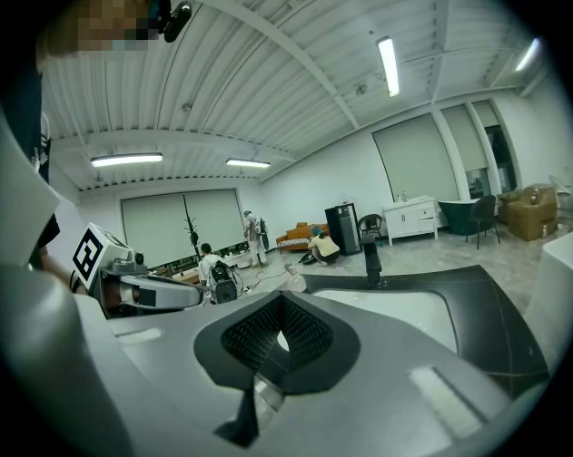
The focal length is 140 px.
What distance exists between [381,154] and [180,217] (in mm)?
5381

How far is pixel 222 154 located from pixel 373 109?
135.80 inches

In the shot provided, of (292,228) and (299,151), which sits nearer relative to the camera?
(299,151)

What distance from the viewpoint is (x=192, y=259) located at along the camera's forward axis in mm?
3446

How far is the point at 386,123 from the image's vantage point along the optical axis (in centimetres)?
219.7

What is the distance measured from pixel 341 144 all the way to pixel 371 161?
0.874m

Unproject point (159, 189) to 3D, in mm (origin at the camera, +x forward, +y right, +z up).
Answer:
(2728, -3327, 1012)

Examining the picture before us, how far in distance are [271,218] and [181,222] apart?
304.2 centimetres

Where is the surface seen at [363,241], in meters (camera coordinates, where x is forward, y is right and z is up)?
(0.396, 0.241, -0.042)

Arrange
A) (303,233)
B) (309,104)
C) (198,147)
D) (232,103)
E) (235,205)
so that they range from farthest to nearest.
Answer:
1. (235,205)
2. (303,233)
3. (198,147)
4. (309,104)
5. (232,103)

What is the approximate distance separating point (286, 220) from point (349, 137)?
3.141 meters

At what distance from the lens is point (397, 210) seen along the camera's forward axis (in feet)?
7.172

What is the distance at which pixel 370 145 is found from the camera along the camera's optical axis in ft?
8.446

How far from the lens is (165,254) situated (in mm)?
2895

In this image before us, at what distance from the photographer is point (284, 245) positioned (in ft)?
13.495

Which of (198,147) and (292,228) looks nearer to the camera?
(198,147)

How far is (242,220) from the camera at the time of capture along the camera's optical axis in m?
4.690

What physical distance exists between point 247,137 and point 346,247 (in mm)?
2988

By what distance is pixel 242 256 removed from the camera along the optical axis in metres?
4.090

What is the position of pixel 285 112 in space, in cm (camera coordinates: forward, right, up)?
(193.6, -1.3, 200.2)

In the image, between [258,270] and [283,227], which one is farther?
[283,227]

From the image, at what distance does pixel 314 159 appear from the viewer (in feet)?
11.647

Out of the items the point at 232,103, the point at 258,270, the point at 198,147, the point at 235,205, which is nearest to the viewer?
the point at 232,103
